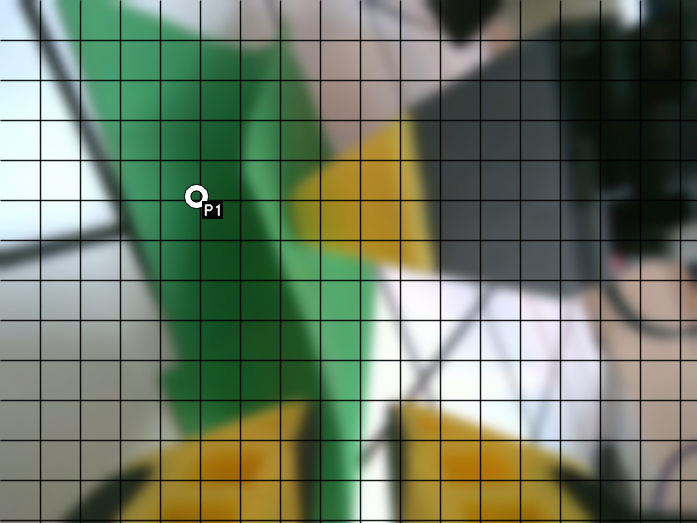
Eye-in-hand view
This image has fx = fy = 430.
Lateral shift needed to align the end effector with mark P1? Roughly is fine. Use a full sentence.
The horizontal offset in the image from the tool tip to mark P1 is 0.05 m left.
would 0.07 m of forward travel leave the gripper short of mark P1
No.
